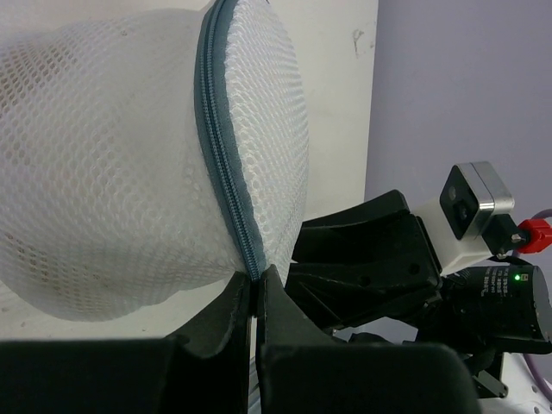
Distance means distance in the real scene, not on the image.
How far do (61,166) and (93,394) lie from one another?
0.13 m

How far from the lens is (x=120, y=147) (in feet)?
0.44

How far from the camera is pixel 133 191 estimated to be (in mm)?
133

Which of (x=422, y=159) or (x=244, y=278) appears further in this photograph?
(x=422, y=159)

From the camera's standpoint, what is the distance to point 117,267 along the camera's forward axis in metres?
0.15

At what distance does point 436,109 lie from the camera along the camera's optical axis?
24.76 inches

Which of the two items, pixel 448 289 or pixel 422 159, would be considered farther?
pixel 422 159

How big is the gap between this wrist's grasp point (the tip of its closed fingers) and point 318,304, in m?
0.11

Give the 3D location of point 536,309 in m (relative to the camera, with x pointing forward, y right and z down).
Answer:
(0.228, 0.178, 0.066)

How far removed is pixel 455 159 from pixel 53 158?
65.4 centimetres

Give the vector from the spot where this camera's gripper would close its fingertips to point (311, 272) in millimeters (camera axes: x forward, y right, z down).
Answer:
(83, 34, 16)

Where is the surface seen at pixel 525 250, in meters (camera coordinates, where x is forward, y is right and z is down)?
(0.212, 0.159, 0.024)

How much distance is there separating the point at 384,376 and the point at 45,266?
0.16 m

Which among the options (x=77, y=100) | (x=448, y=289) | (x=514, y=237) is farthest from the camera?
(x=448, y=289)

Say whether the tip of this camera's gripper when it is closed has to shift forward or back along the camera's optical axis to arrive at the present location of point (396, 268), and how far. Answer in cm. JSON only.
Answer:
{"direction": "forward", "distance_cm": 7.7}

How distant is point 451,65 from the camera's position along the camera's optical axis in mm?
603

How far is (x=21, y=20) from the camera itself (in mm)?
193

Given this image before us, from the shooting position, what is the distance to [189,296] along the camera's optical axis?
1.069 ft

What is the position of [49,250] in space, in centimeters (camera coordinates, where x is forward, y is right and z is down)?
(14.6, -9.5, 1.6)

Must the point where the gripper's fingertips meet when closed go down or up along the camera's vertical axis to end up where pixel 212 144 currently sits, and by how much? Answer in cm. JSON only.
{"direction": "up", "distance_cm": 4.7}

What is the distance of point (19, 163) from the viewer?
0.448ft

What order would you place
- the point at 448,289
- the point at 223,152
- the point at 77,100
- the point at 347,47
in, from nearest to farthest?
the point at 223,152 → the point at 77,100 → the point at 448,289 → the point at 347,47

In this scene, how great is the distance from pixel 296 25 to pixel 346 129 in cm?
20.1

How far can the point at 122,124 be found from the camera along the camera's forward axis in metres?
0.14

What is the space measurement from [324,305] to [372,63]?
20.56 inches

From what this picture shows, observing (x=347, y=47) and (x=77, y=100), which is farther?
(x=347, y=47)

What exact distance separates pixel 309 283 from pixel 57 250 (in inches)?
5.81
